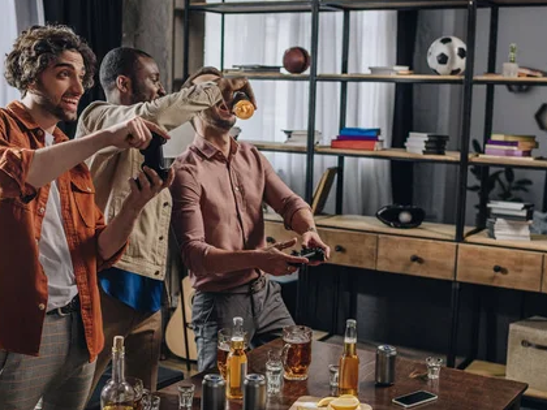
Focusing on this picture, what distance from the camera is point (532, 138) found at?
4.13 metres

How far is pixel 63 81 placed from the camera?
2.02m

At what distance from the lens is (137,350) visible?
264 cm

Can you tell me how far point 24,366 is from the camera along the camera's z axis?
6.40ft

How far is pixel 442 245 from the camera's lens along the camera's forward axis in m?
4.11

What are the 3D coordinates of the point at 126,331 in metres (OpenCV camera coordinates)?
(-0.43, 0.37, 2.50)

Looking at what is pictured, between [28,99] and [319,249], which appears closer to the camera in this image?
[28,99]

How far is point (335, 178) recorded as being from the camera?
16.8ft

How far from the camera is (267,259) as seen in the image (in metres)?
2.54

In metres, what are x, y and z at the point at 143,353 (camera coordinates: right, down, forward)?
(-0.41, 0.47, 2.64)

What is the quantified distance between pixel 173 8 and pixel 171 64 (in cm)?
30

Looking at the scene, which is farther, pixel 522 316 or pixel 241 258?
pixel 522 316

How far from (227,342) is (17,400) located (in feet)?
1.73

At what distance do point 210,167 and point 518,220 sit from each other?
186cm

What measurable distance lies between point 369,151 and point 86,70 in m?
2.44

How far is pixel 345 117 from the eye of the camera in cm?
520

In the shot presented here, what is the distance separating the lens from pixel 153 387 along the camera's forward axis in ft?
8.80

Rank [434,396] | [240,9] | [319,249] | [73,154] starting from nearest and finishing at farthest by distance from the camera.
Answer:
[73,154], [434,396], [319,249], [240,9]

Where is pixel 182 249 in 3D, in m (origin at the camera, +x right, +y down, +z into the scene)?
(-0.28, 0.14, 2.65)

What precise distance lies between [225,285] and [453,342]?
72.7 inches

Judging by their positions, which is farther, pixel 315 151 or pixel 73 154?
pixel 315 151

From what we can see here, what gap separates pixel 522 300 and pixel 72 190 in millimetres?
2934

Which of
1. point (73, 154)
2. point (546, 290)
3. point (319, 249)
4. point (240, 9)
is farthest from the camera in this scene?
point (240, 9)
